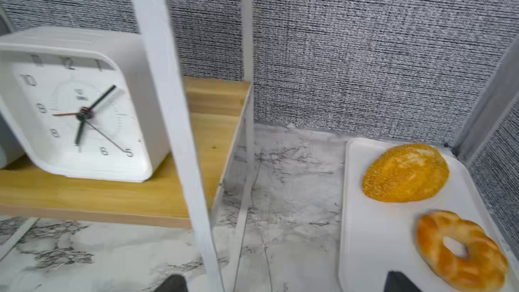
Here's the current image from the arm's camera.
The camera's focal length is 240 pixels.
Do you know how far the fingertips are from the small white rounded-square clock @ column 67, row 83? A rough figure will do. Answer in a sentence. I estimate 17 centimeters.
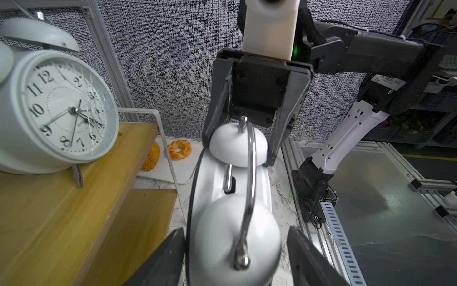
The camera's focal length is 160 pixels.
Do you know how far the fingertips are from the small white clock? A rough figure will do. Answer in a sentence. I estimate 19 centimeters.
